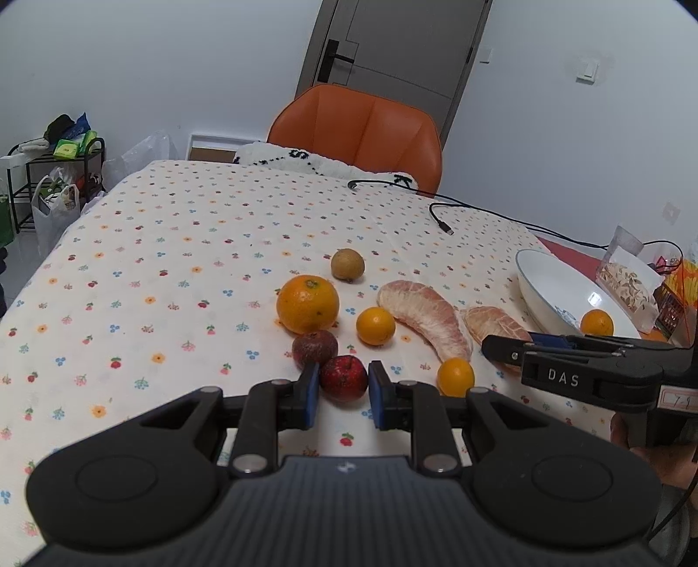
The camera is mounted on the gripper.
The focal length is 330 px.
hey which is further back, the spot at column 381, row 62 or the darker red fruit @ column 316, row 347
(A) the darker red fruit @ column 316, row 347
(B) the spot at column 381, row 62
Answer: B
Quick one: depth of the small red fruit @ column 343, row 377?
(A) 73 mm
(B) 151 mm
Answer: B
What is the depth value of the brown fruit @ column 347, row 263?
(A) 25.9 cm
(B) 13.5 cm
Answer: A
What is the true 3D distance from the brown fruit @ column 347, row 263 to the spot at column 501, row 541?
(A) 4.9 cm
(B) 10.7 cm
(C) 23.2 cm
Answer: C
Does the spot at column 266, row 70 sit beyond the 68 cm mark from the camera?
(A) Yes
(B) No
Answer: A
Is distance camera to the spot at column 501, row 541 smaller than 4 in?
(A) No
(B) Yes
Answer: B
